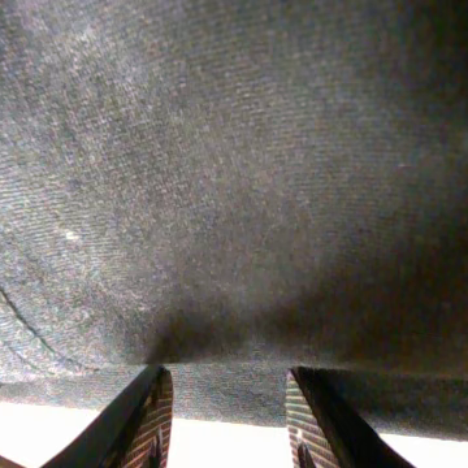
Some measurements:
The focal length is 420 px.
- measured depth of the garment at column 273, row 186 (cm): 7
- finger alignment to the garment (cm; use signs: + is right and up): (1, 5)
